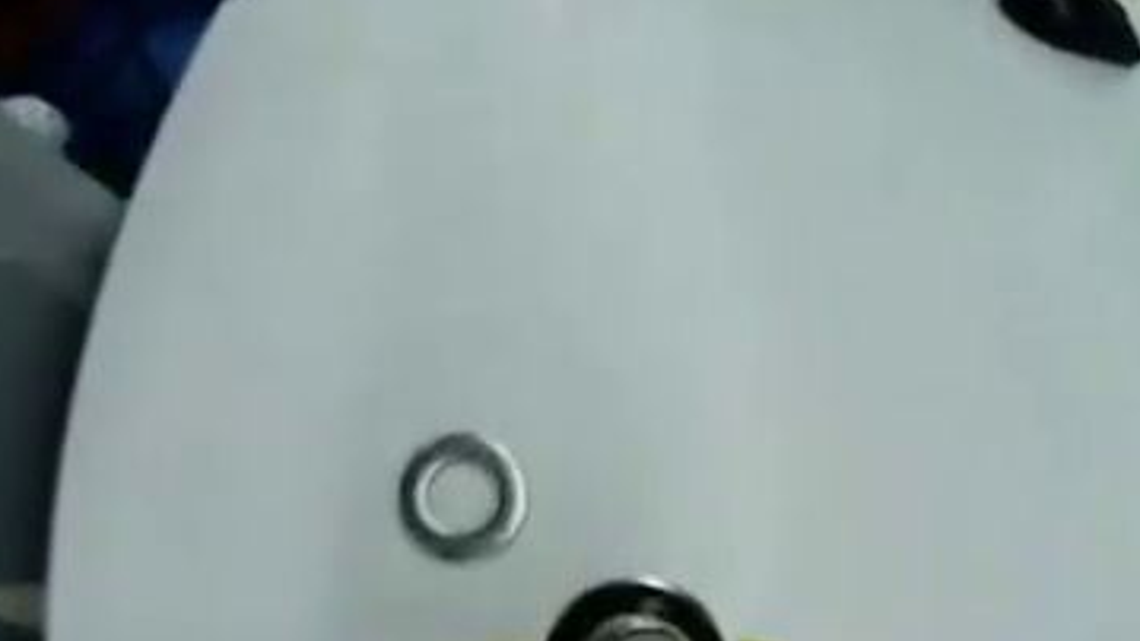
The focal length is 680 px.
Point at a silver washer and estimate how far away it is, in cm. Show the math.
Pixel: (465, 452)
Endpoints: (463, 433), (463, 560)
Apparent size = 560 − 433 = 127 px
Physical size ≈ 3.6 cm
Depth = focal length × physical size / apparent size = 680 × 3.6 / 127 = 19.3 cm
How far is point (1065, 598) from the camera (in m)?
0.178
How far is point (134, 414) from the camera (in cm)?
18.7
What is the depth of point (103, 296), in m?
0.203
